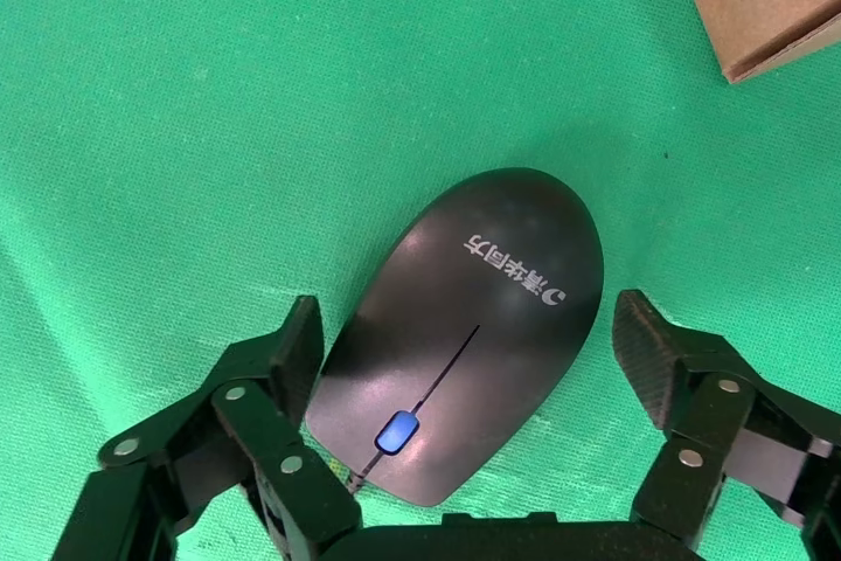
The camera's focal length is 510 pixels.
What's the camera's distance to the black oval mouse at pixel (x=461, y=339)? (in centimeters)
I'd say 14 centimeters.

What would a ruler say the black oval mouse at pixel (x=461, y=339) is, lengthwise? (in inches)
It measures roughly 4 inches.

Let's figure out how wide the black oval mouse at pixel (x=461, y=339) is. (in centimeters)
About 6 centimeters, judging by the image.

